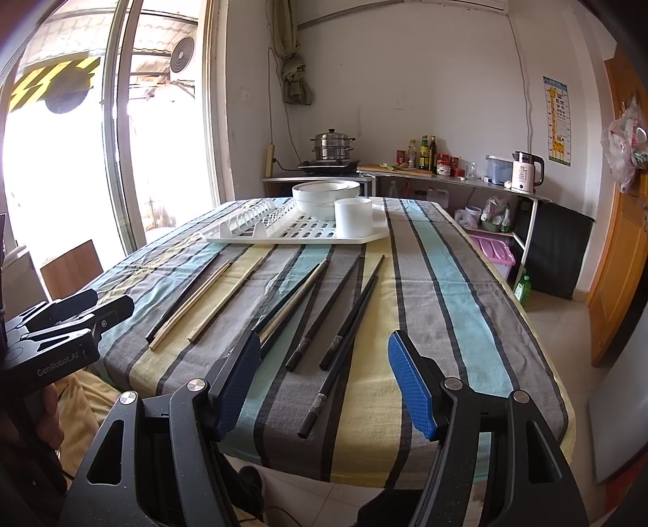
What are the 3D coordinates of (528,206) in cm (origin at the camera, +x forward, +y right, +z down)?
(118.4, 136.2, -43.2)

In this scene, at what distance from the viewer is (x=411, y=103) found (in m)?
1.379

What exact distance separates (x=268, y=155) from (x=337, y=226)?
132.4 cm

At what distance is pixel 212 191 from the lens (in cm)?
136.3

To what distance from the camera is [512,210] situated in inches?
50.97

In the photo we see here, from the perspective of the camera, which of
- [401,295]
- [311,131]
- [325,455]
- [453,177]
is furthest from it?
[311,131]

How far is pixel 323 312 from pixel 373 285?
8.1 centimetres

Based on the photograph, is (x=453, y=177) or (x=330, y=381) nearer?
(x=330, y=381)

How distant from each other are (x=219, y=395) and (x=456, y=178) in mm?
1556

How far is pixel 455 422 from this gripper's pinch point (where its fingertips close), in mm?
83

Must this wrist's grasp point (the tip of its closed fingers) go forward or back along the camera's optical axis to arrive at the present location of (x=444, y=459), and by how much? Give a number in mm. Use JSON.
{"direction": "back", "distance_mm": 86}

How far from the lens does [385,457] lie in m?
0.129

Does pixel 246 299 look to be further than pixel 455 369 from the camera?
Yes

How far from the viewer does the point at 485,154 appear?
4.280 feet

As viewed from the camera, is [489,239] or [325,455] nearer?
[325,455]

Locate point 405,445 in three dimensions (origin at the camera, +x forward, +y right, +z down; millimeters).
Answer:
(129, 55, 115)

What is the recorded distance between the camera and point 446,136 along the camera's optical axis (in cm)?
137.7

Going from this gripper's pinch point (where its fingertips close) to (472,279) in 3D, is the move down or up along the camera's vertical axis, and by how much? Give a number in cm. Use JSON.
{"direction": "up", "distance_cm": 2.6}

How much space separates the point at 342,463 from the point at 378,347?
10.9 centimetres

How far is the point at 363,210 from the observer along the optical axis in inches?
15.86

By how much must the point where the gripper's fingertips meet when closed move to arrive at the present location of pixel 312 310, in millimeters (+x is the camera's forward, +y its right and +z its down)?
(139, -11, 5)

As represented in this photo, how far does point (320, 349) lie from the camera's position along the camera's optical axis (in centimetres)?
21.6

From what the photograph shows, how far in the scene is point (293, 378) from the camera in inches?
7.36

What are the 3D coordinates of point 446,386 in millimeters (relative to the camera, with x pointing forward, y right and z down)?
(71, 43, 39)

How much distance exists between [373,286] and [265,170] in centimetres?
150.1

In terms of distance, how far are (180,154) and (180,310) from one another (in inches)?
117.64

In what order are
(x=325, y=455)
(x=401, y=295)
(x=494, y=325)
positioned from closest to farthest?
(x=325, y=455) < (x=494, y=325) < (x=401, y=295)
